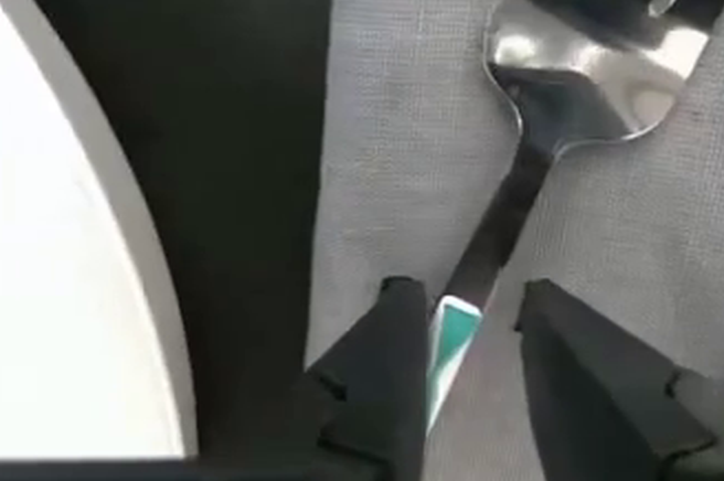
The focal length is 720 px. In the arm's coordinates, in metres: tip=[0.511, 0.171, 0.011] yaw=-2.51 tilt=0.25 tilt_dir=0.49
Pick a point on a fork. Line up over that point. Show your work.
Fork: at (616, 12)
Spot straight below the gripper: (495, 314)
Error right in the image ≈ 0.014 m
Error up in the image ≈ 0.046 m
Image right, in the arm's axes = (cos(yaw), sin(yaw)) = (cos(-2.51), sin(-2.51)) = (-0.807, -0.590)
Image up, in the arm's axes = (-sin(yaw), cos(yaw)) = (0.590, -0.807)
Move = error right × image right + error up × image up = 0.014 × (-0.807, -0.590) + 0.046 × (0.590, -0.807) = (0.016, -0.045) m
Goal = tip + move = (0.511, 0.171) + (0.016, -0.045) = (0.527, 0.126) m
Distance to move = √(0.016² + (-0.045)²) = 0.048 m
Lined up already (within 0.02 m)? 0.048 ≥ 0.02, so no
